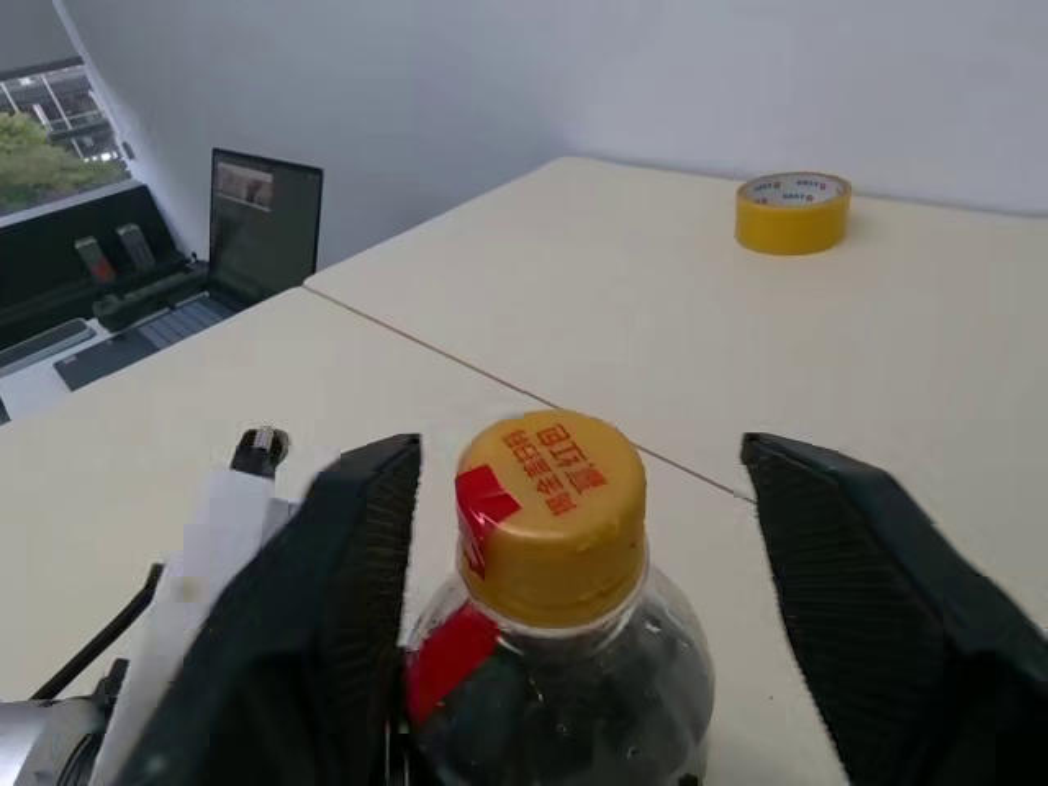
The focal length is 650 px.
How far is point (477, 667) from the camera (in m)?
0.102
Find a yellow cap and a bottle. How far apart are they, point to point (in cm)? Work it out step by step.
Yellow cap: at (551, 482), depth ≈ 8.9 cm
Bottle: at (562, 667), depth ≈ 9.9 cm
Gap across the image ≈ 3.0 cm
Depth gap = 9.9 − 8.9 = 1.0 cm
Straight-line distance = √(gap across the image² + depth gap²) = √(3.0² + 1.0²) = 3.2 cm
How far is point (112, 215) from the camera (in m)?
1.310
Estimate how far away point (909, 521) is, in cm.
6.9
